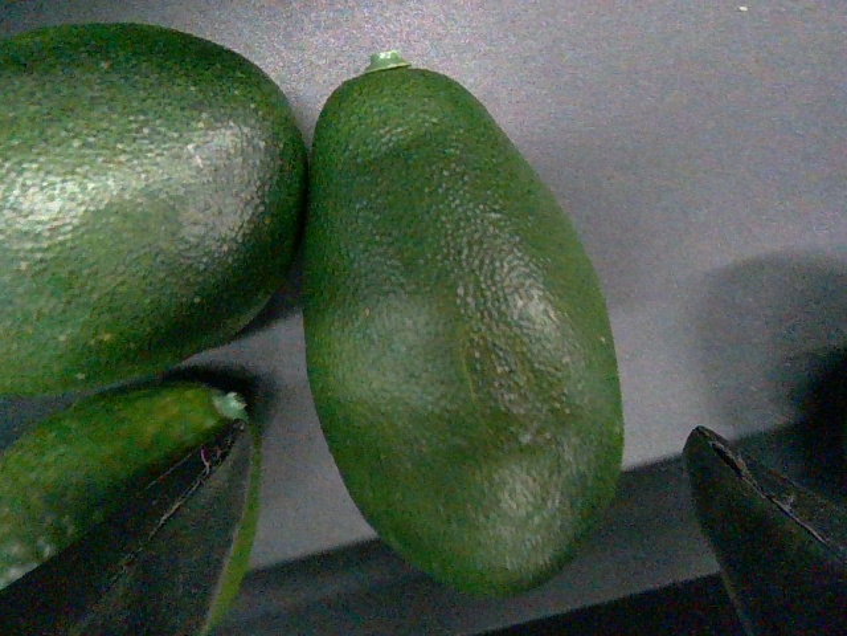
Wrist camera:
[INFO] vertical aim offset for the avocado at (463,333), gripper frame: 3.2 cm up.
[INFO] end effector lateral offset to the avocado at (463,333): 0.2 cm left.
